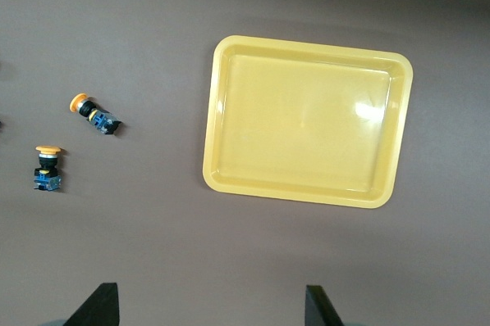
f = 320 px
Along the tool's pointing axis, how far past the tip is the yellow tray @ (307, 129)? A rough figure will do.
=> 41 centimetres
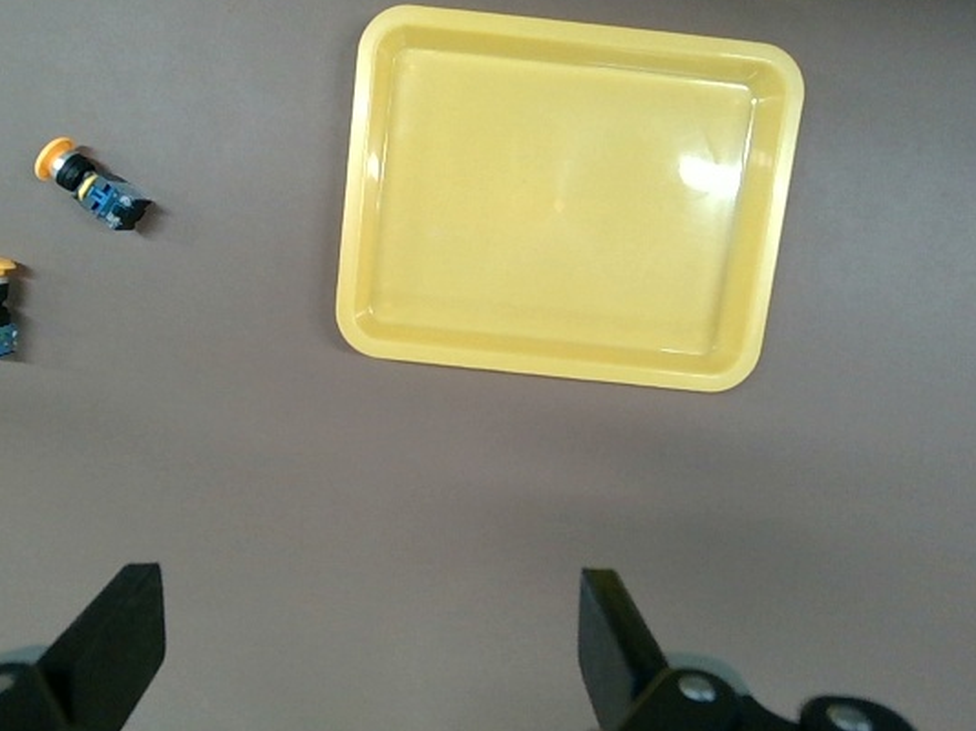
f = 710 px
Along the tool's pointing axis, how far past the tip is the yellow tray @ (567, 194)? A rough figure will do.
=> 41 centimetres
